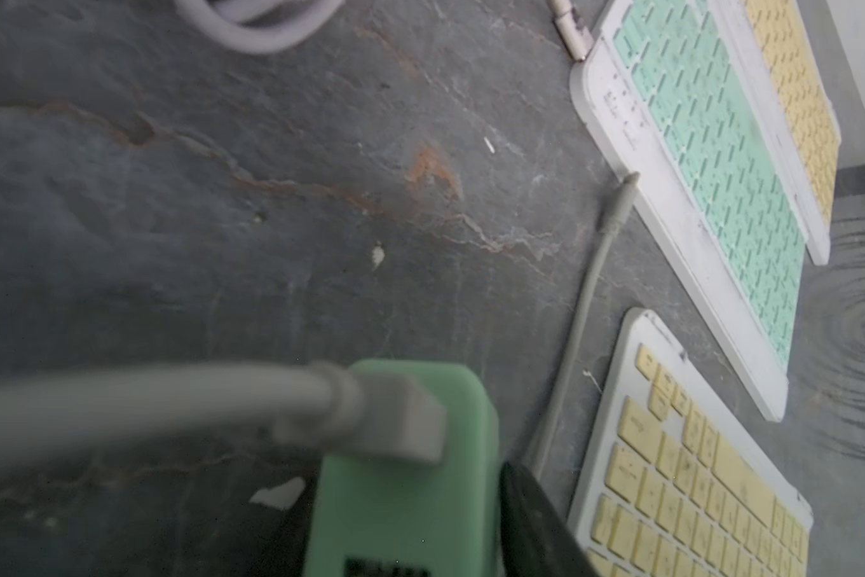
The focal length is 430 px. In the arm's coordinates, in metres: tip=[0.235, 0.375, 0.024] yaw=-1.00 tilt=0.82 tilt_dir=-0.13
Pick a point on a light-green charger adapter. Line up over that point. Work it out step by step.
Light-green charger adapter: pixel (398, 567)
Spot straight below the gripper: (390, 468)
Error right in the image ≈ -0.022 m
Error up in the image ≈ 0.001 m
Image right, in the arm's axes = (cos(yaw), sin(yaw)) = (cos(-1.00), sin(-1.00)) = (0.540, -0.841)
Image up, in the arm's axes = (-sin(yaw), cos(yaw)) = (0.841, 0.540)
Move = error right · image right + error up · image up = -0.022 · (0.540, -0.841) + 0.001 · (0.841, 0.540) = (-0.011, 0.019) m
Goal = tip + move = (0.235, 0.375) + (-0.011, 0.019) = (0.224, 0.394) m
Distance to move = √((-0.011)² + 0.019²) = 0.022 m
Lined up to begin with (within 0.02 m)? 0.022 ≥ 0.02, so no
